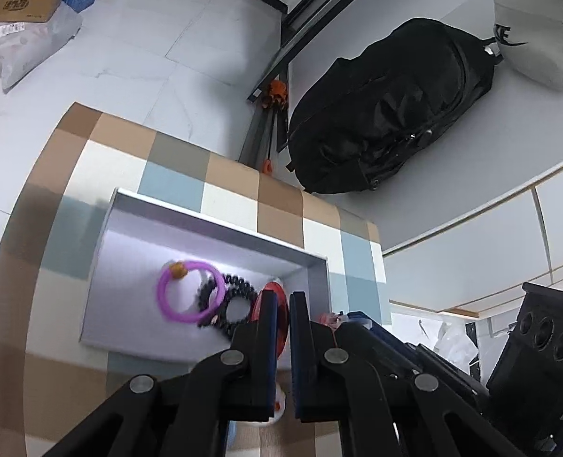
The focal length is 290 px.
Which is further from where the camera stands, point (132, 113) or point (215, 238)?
point (132, 113)

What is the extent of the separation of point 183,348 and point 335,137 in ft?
1.467

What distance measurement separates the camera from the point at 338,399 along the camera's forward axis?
0.223 ft

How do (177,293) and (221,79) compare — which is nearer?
(177,293)

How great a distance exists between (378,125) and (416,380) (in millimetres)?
459

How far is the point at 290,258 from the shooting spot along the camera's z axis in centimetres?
24.9

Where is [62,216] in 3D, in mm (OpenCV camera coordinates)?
(-170, -10, 178)

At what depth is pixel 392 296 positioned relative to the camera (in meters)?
0.853

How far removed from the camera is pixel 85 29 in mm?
702

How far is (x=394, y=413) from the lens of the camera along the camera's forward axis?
2.53 inches

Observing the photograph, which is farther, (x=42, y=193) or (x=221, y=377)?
(x=42, y=193)

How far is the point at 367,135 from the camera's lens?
47.5cm

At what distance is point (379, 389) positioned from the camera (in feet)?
0.212

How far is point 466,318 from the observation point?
4.509ft

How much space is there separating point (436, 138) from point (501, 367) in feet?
1.396

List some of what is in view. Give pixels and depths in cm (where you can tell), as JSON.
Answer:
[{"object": "round red-rimmed badge", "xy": [283, 331]}, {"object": "white bag", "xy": [554, 23]}, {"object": "black bag", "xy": [385, 107], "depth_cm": 42.9}, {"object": "checked table", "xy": [61, 379], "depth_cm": 13.3}, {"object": "purple bracelet", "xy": [188, 293]}, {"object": "grey open box", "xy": [207, 220], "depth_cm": 19.2}]

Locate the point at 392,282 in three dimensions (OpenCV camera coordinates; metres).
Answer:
(0.297, 0.144, 0.728)

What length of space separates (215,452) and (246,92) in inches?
48.07
